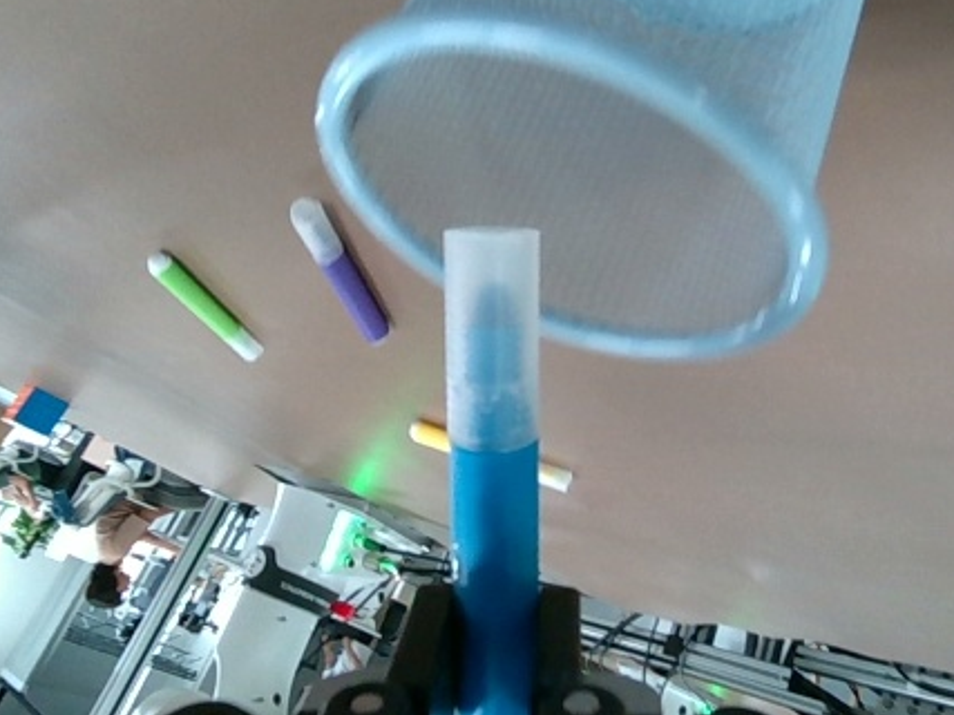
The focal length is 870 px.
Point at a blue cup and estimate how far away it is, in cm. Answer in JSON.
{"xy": [606, 74], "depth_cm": 11.2}
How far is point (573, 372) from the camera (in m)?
0.473
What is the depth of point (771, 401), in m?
0.417
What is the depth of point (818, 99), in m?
0.132
